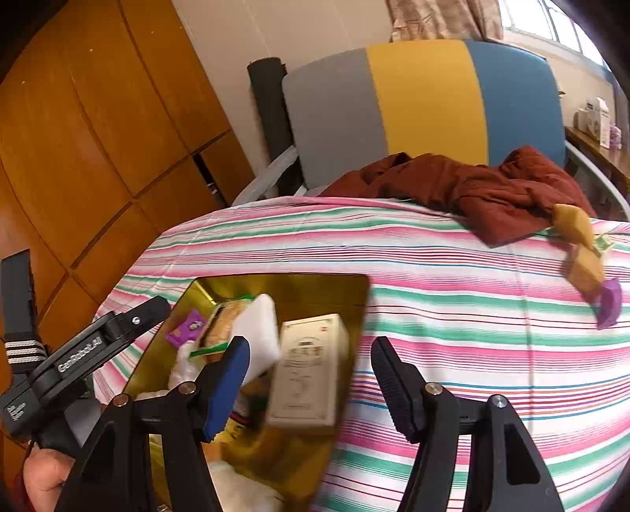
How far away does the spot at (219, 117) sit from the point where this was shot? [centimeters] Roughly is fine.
111
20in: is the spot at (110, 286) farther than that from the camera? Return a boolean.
True
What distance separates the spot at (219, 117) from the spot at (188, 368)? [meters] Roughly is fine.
1.38
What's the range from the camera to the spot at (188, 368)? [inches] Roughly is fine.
10
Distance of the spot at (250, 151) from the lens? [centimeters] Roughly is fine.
133
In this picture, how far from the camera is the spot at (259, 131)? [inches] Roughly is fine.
48
